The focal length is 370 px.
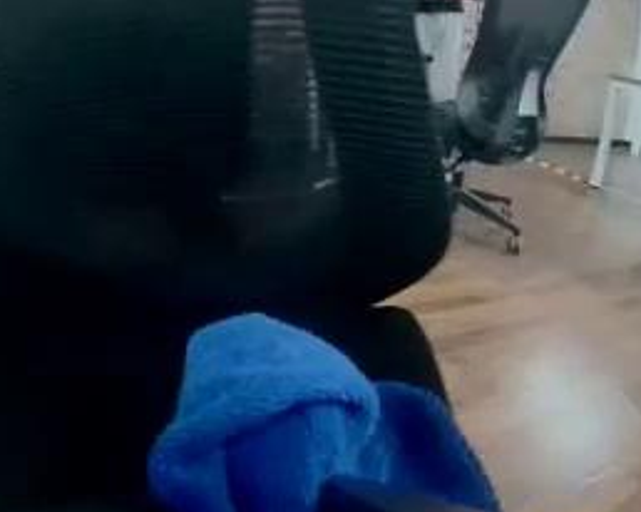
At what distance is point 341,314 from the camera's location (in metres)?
0.22

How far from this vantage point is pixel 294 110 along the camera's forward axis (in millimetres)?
157

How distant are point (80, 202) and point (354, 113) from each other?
0.15 meters

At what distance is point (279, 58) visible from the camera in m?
0.14

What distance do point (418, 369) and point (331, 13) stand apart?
16.5 cm

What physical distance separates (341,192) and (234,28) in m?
0.09

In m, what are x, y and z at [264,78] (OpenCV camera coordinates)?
(-0.022, -0.075, 0.149)

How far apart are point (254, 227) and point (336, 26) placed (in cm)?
10.3

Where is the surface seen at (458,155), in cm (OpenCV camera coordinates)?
(57.5, -42.0, 152.8)

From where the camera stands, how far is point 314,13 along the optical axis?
136mm

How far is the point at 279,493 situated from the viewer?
0.256 feet

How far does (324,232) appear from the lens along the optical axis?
0.644 ft

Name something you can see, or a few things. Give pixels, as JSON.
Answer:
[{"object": "cloth", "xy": [269, 403]}]

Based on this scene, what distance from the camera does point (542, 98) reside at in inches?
47.08

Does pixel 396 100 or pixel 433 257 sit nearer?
pixel 396 100

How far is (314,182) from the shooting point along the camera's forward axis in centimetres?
17.9
